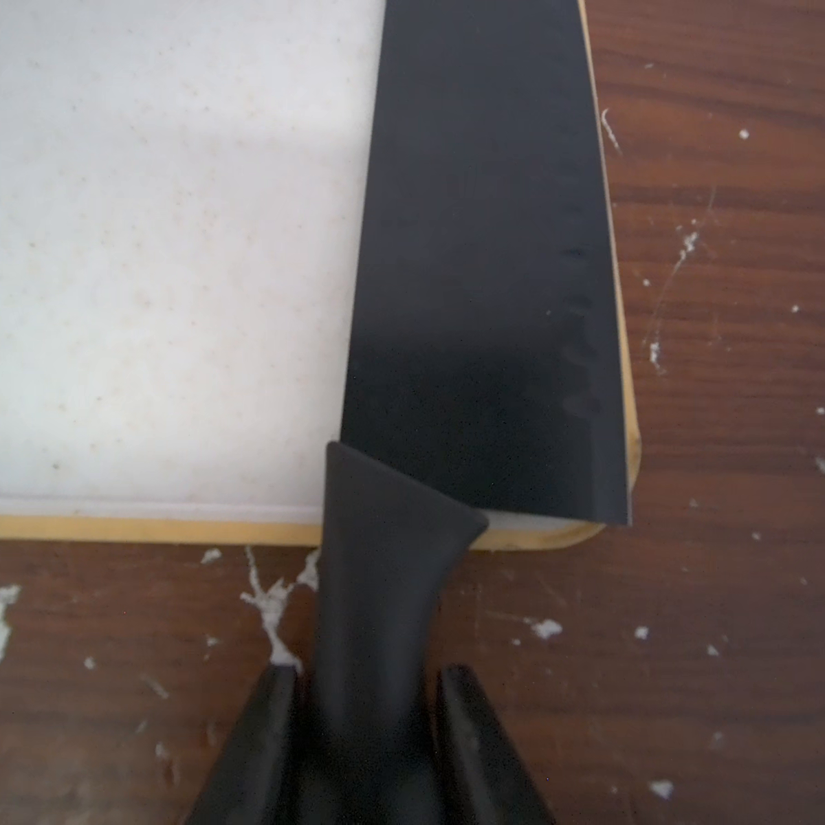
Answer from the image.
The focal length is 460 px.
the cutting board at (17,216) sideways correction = 8.7 cm to the left
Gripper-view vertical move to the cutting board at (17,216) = up
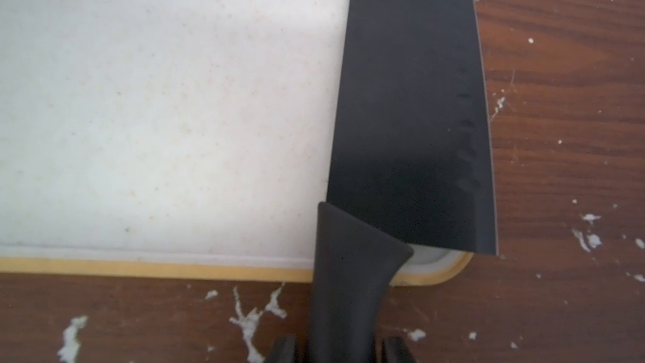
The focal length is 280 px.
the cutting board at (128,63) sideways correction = 8.7 cm to the left
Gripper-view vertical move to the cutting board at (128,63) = up
